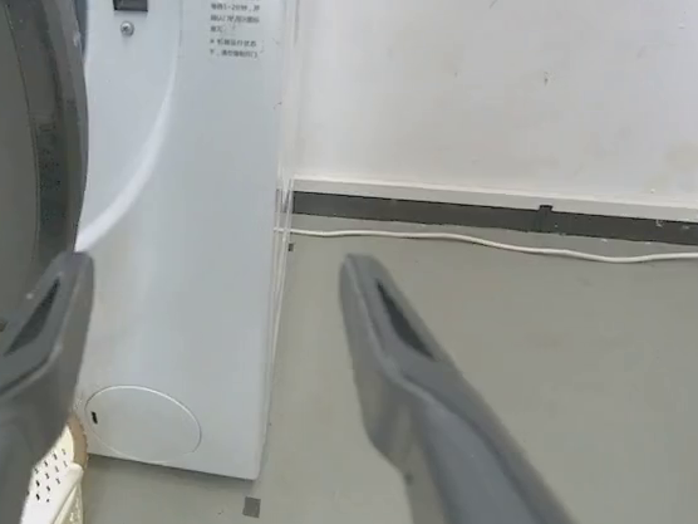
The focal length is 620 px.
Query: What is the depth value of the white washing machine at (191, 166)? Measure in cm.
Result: 40.4 cm.
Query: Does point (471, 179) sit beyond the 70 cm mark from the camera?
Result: Yes.
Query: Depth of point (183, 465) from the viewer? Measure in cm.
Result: 60.1 cm.
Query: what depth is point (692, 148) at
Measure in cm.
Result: 101.2 cm.
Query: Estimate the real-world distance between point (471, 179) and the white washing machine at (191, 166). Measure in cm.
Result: 68.4 cm.
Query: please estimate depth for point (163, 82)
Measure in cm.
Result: 38.6 cm.
